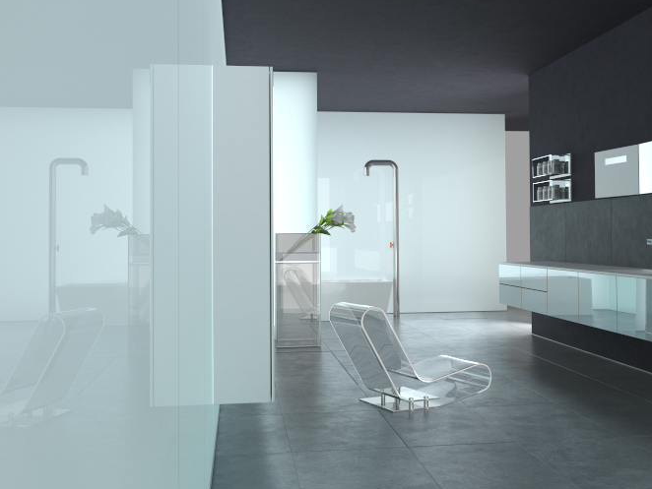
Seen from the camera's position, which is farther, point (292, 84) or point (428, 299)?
point (428, 299)

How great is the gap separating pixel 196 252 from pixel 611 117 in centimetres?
737

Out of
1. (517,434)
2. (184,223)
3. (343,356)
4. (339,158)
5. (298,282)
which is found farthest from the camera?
(339,158)

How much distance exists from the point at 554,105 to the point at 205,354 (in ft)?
27.3

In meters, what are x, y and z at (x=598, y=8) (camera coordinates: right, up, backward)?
(2.82, 2.44, -8.81)

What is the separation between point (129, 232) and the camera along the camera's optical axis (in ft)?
4.68

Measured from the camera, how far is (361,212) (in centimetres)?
1626

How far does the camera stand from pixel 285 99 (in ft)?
40.2

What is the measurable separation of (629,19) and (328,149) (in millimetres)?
7695

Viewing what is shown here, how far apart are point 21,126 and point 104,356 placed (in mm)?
511

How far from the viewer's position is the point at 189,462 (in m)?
3.11

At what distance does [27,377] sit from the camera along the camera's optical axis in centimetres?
75

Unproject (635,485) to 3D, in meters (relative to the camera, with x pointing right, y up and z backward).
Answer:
(1.78, -1.38, -4.97)

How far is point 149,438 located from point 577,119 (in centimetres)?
988

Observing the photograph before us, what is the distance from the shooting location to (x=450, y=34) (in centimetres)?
1003

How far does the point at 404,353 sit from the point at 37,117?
6.55 m

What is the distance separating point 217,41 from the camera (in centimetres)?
712

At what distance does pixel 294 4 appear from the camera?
8.74 meters

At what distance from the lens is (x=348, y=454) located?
19.2ft

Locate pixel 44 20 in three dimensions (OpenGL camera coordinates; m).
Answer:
(-0.26, 0.21, -0.81)

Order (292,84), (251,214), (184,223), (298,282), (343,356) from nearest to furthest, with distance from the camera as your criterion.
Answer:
(184,223)
(251,214)
(343,356)
(298,282)
(292,84)

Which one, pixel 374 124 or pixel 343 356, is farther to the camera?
pixel 374 124

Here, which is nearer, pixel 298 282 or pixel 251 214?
pixel 251 214
